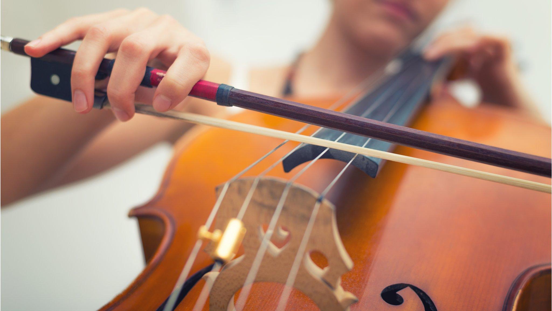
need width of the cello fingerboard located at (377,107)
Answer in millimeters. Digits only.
68
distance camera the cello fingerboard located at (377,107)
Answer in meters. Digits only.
0.434
